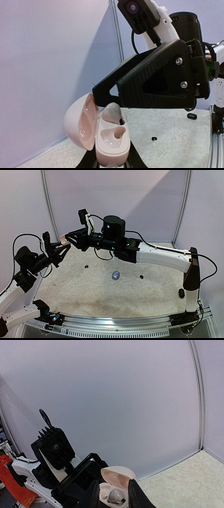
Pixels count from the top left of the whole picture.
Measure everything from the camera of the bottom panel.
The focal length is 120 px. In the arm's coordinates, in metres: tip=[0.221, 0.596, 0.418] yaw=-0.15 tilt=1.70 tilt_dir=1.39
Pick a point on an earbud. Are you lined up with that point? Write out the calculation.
Earbud: at (116, 497)
Spot straight below the gripper: (116, 490)
Gap right in the image ≈ 0.000 m
Gap up in the image ≈ -0.007 m
Image right, in the arm's axes = (cos(yaw), sin(yaw)) = (cos(-0.15), sin(-0.15)) = (0.989, -0.149)
Image up, in the arm's axes = (-sin(yaw), cos(yaw)) = (0.149, 0.989)
Move = gap right * image right + gap up * image up = 0.000 * (0.989, -0.149) + (-0.007) * (0.149, 0.989) = (-0.001, -0.007) m
New position = tip + move = (0.221, 0.596) + (-0.001, -0.007) = (0.220, 0.589) m
Distance to move = sqrt((-0.001)^2 + (-0.007)^2) = 0.007 m
Lined up (within 0.02 m)? 0.007 < 0.02, so yes
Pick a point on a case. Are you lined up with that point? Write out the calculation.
Case: at (119, 474)
Spot straight below the gripper: (116, 490)
Gap right in the image ≈ 0.005 m
Gap up in the image ≈ 0.011 m
Image right, in the arm's axes = (cos(yaw), sin(yaw)) = (cos(-0.15), sin(-0.15)) = (0.989, -0.149)
Image up, in the arm's axes = (-sin(yaw), cos(yaw)) = (0.149, 0.989)
Move = gap right * image right + gap up * image up = 0.005 * (0.989, -0.149) + 0.011 * (0.149, 0.989) = (0.007, 0.010) m
New position = tip + move = (0.221, 0.596) + (0.007, 0.010) = (0.228, 0.606) m
Distance to move = sqrt(0.007^2 + 0.010^2) = 0.012 m
Lined up (within 0.02 m)? 0.012 < 0.02, so yes
